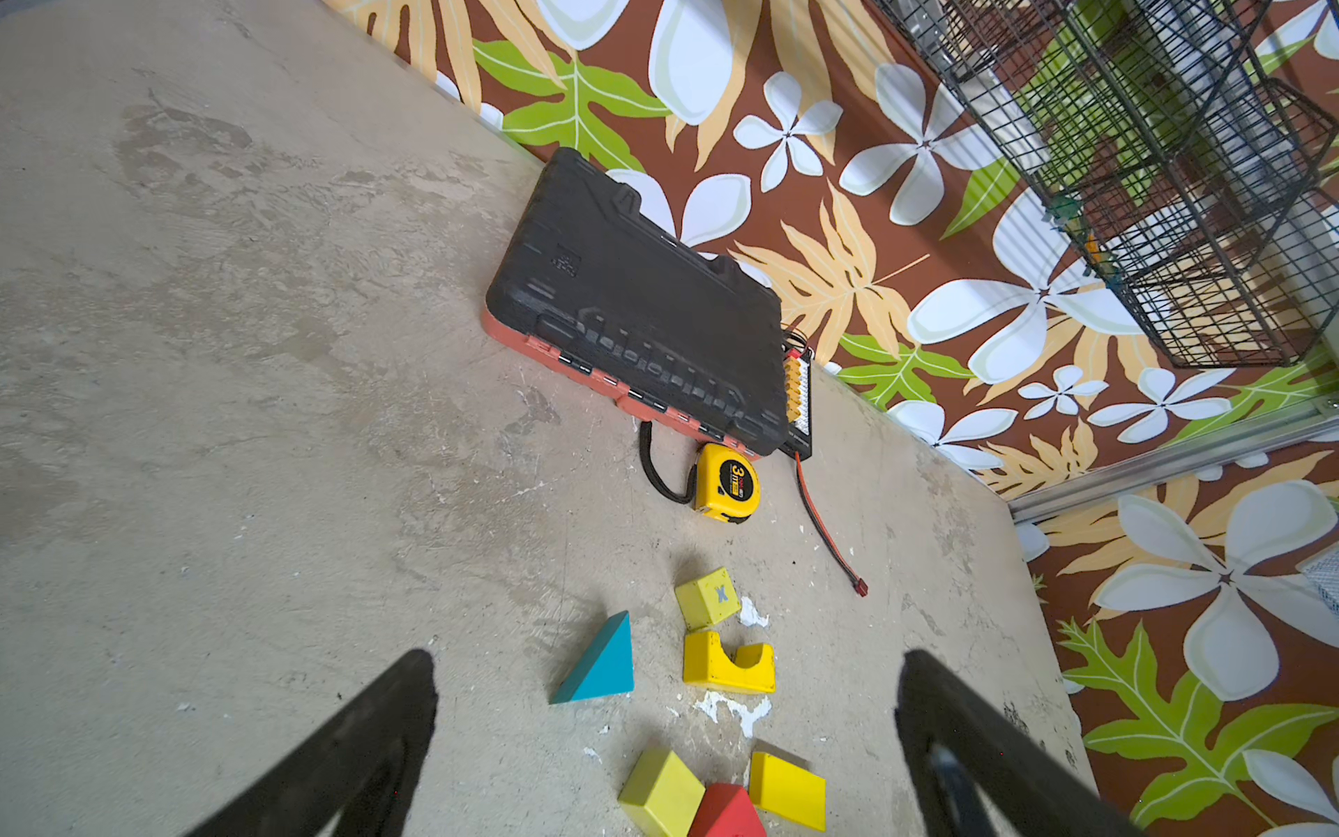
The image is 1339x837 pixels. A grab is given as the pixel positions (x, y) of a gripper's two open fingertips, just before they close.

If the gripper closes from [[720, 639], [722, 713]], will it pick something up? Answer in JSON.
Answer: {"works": true}

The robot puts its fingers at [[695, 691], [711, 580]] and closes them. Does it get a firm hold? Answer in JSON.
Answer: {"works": false, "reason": "blocked"}

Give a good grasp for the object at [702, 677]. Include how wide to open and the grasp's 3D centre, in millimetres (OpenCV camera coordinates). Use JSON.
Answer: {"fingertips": [[721, 724], [723, 629]], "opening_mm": 56, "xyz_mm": [39, 170, 328]}

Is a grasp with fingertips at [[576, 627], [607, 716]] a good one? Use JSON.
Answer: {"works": true}

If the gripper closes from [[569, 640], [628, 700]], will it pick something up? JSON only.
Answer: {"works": true}

